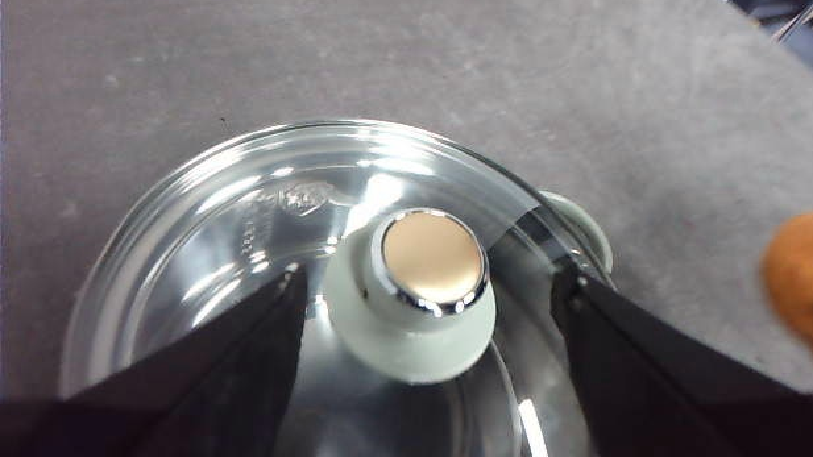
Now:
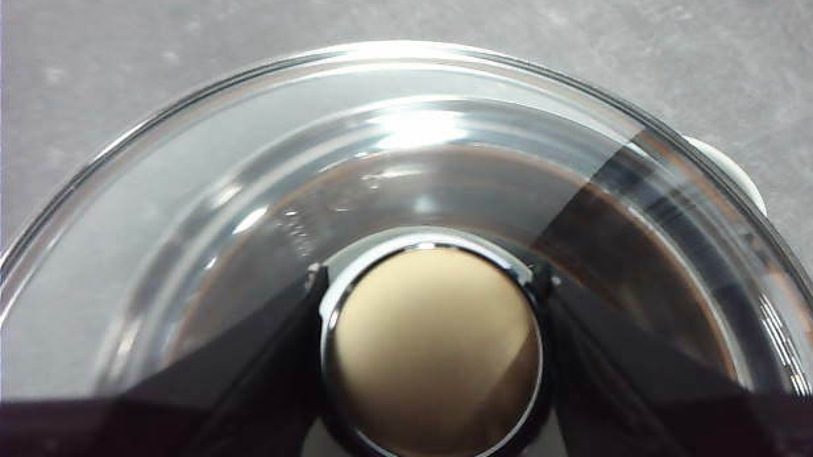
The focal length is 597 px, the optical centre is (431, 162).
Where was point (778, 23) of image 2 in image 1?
[614, 155]
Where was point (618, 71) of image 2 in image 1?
hidden
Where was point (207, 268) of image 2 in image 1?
[245, 192]
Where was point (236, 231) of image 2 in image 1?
[269, 170]
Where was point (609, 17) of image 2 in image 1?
[495, 126]
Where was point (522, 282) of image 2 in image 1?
moved
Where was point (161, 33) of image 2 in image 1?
[104, 59]
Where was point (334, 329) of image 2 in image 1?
moved
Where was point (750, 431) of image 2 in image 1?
on the gripper
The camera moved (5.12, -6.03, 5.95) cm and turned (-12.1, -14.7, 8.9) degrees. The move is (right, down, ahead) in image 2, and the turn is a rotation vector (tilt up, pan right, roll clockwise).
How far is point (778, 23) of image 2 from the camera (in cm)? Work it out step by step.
In image 1: (614, 155)
Lens distortion: small
Corrected for the turn = (614, 155) rotated by (12.1, 14.7, -8.9) degrees = (795, -29)
Parallax in y = -29 - 23 = -52 px
Pixels from centre = -29 - 162 = -191 px
Depth = (focal length · move down - pixels from centre · move ahead) / parallax = (597 · (-6.03) - (-191) · 5.95) / (-52) = (-3599.91 - (-1136.45)) / (-52) = -2463.46 / (-52) = 47.4 cm
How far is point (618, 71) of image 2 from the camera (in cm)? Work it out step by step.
In image 1: hidden, so can't triangulate
Depth ≈ 44.2 cm
